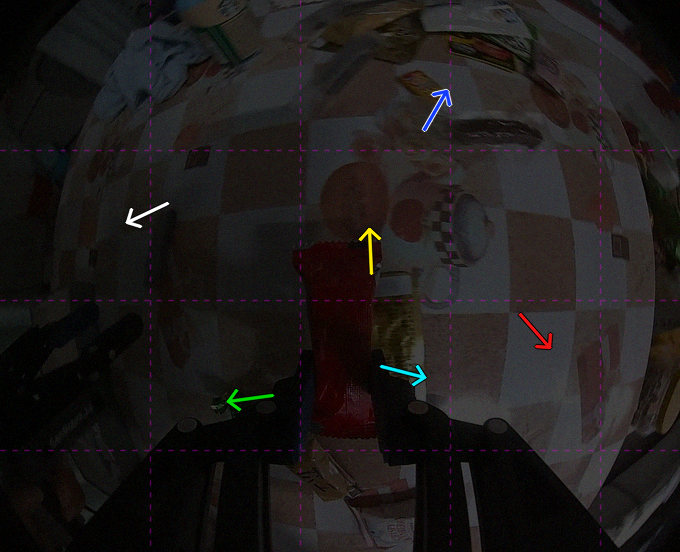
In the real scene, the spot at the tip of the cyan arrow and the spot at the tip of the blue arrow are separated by 18.3 cm, point to point.
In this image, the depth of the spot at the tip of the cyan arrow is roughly 13.2 cm.
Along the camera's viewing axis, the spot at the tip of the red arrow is 12.7 cm out.
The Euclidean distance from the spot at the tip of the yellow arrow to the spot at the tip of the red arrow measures 13.8 cm.
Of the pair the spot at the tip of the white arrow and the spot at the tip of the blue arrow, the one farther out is the spot at the tip of the white arrow.
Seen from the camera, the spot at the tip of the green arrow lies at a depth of 15.6 cm.
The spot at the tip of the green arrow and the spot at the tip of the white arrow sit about 17.6 cm from each other.
